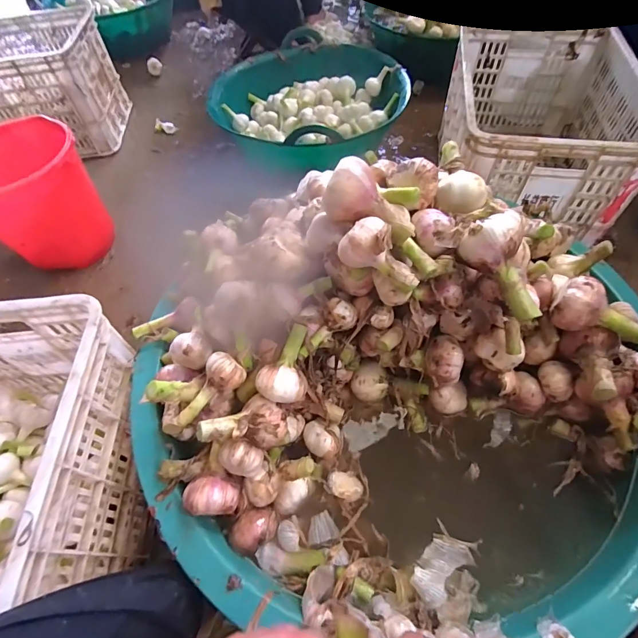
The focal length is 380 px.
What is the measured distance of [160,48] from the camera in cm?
170.1

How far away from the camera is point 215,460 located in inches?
18.18

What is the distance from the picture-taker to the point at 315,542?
460 millimetres

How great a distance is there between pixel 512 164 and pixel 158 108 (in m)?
1.468

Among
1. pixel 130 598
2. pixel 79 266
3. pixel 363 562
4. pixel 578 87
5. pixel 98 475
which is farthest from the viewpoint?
pixel 578 87

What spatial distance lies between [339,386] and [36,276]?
0.843 metres

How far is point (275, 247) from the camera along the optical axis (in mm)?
430

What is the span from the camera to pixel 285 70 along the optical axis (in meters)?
1.239

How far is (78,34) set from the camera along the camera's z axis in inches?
42.36

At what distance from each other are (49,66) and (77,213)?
0.508 meters

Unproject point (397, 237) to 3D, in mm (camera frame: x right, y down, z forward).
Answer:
(82, -85, 401)

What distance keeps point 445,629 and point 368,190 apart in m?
0.435

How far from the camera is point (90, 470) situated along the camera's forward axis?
493mm

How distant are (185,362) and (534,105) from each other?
1.256m

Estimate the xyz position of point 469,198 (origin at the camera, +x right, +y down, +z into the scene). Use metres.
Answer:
(0.179, -0.143, 0.455)

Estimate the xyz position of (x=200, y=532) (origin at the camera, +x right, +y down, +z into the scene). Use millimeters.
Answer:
(-139, 250, 451)

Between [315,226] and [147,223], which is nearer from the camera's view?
[315,226]

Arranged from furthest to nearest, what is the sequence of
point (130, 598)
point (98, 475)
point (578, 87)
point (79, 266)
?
1. point (578, 87)
2. point (79, 266)
3. point (98, 475)
4. point (130, 598)

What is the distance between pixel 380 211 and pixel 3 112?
51.23 inches

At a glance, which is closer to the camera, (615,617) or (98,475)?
(615,617)

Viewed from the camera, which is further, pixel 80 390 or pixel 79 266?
pixel 79 266

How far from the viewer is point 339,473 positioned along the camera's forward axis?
1.646 ft

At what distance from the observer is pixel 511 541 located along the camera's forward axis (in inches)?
18.17
